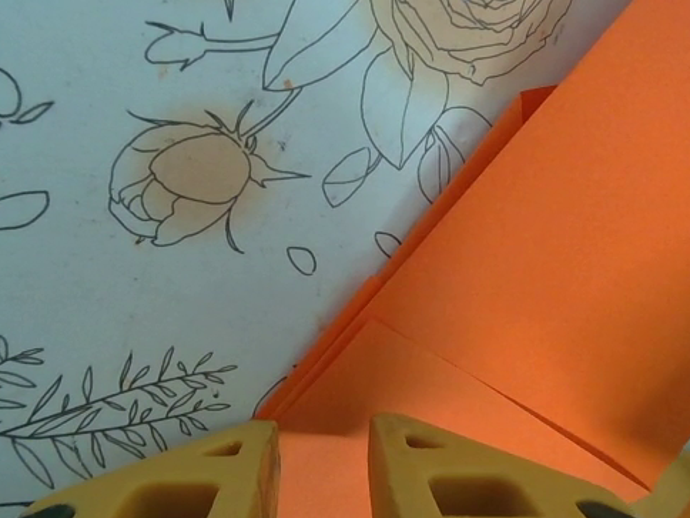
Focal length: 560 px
### Camera-to-paper located at column 603, row 220 range in meters? Number only.
0.107

### How far away does the spot at column 170, row 151 sit from the point where this was shot in meters? Number only.
0.072

### What distance separates the spot at column 312, row 76 from the camera in meters? Number only.
0.078

### Which one is more in the foreground, the spot at column 201, row 474 or the spot at column 633, row 326?
spot at column 201, row 474

